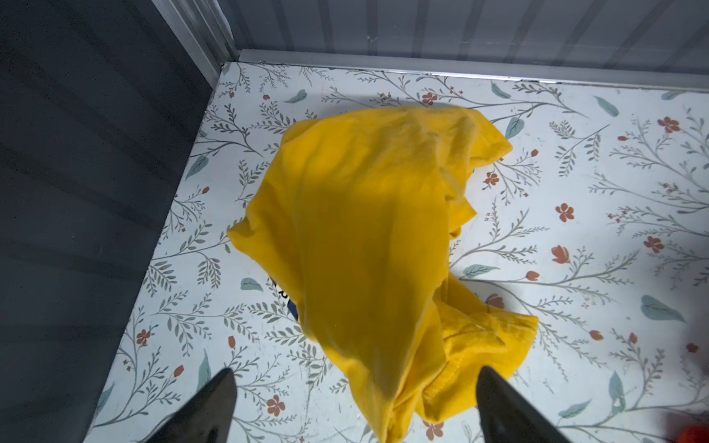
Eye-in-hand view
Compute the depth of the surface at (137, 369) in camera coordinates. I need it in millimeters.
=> Somewhere near 238 millimeters.
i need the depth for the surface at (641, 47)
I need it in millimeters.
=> I'd say 301 millimeters.
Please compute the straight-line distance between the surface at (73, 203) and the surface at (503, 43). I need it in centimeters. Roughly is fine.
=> roughly 47 centimeters
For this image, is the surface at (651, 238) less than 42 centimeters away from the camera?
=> yep
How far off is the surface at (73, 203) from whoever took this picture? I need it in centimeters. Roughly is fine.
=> The camera is 24 centimeters from the surface at (73, 203).
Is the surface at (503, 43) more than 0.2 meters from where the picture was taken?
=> yep
